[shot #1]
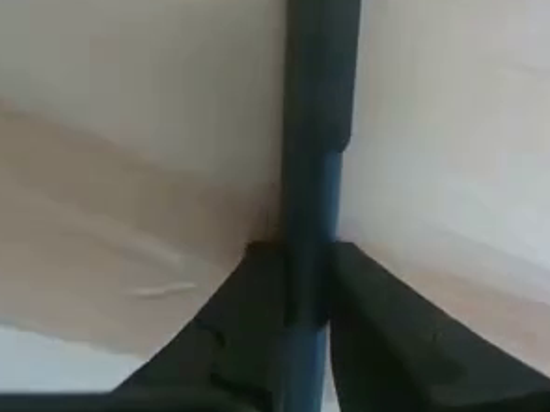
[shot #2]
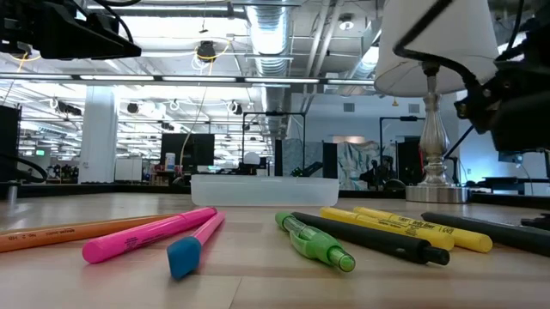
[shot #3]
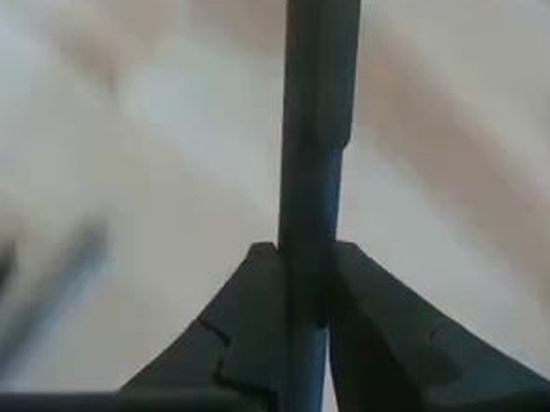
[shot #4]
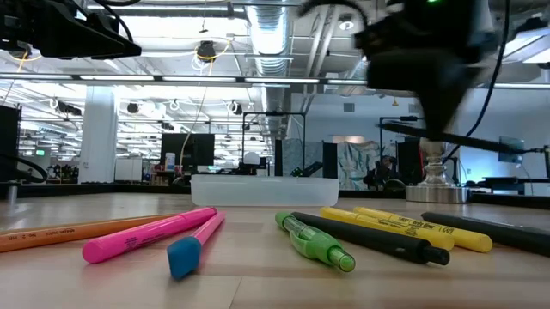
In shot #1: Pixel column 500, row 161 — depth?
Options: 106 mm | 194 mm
106 mm
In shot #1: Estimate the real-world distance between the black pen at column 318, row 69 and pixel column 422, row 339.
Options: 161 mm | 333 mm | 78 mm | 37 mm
37 mm
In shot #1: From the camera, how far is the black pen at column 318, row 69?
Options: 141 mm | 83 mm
83 mm
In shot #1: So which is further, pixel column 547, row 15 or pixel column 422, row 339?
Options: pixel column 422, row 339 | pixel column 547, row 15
pixel column 547, row 15
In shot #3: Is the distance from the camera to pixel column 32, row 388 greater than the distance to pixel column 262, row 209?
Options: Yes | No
No
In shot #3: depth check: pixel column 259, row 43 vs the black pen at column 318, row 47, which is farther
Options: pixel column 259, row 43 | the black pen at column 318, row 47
pixel column 259, row 43
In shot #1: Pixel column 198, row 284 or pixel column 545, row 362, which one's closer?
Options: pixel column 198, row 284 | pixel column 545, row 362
pixel column 198, row 284
